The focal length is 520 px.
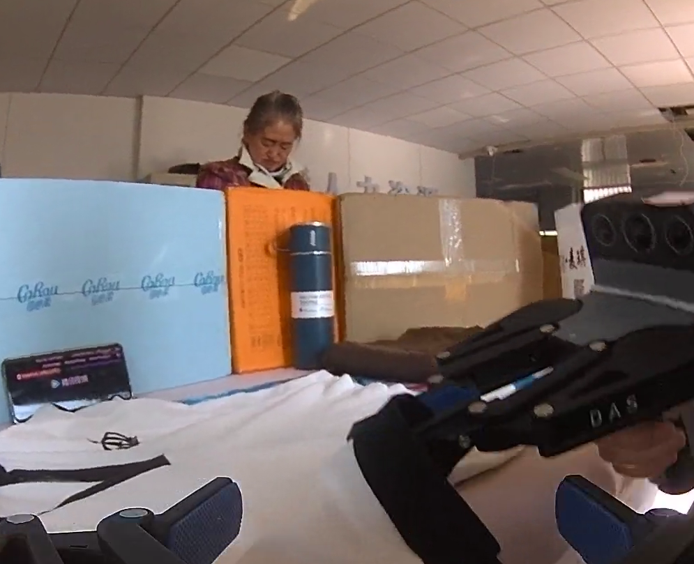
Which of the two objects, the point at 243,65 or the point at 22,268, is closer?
the point at 22,268

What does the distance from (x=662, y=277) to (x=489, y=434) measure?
0.118m

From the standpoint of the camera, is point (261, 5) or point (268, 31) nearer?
point (261, 5)

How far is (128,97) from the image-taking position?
4119mm

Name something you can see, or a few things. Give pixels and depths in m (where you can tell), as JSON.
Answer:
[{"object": "cardboard box", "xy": [441, 260], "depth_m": 0.922}, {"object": "person", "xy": [266, 155]}, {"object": "orange box", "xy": [259, 274], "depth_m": 0.807}, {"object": "phone", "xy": [68, 375], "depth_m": 0.542}, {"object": "blue flask", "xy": [312, 295], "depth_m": 0.785}]

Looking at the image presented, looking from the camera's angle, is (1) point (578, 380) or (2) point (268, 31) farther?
(2) point (268, 31)

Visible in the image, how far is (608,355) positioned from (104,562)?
7.75 inches

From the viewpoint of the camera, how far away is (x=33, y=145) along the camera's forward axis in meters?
3.607

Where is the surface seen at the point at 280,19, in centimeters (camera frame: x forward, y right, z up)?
(315.9, -47.3, 176.8)

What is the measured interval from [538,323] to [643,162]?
5988 millimetres

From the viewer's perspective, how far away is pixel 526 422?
0.582 feet

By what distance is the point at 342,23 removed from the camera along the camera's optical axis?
3276 mm

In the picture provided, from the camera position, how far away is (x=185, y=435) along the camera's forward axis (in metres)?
0.395

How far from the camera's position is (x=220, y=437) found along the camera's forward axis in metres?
0.386

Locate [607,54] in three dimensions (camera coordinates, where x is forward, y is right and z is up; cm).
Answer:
(338.9, 192.2, 183.8)

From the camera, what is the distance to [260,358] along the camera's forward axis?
31.42 inches

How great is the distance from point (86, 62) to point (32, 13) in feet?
2.791

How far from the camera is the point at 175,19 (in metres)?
2.987
